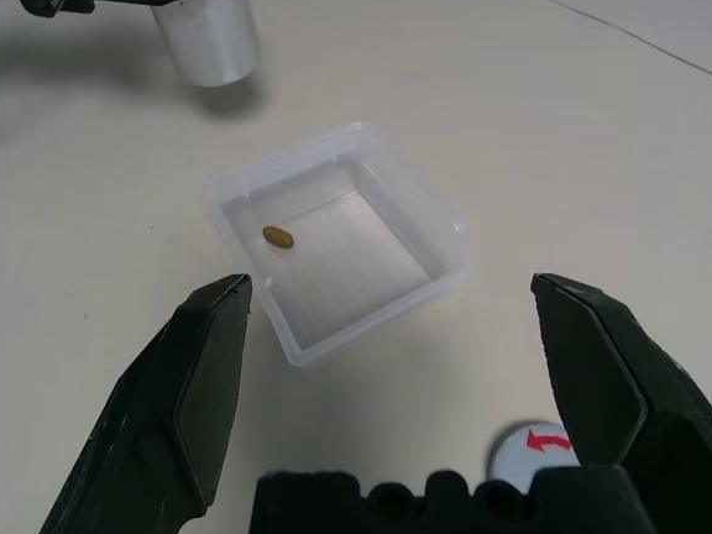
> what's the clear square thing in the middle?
it's a small see-through plastic container with no lid on.
> I'd like the distance from the camera to the round grey cap at <537, 448>. Report lengths in centimetres.
21.3 centimeters
> Work out how far point <268, 325> is from the camera's viewpoint. Report lengths in centimetres.
25.4 centimeters
> Is the gap between the camera and point <653, 403> smaller than 12 centimeters?
yes
> At what distance from the camera does point <83, 40> appear? Report lengths in centimetres.
43.9 centimeters
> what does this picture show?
a dark gripper over a pale surface, facing an open plastic container that holds a single small brown piece.
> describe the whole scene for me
a clear square plastic container sits on a pale surface with one small brown oval item inside it. two dark gripper fingers reach in from the bottom corners, and a round white object with a red arrow is partly hidden near the right one. at the top left there's part of a whitish cylinder and something black.
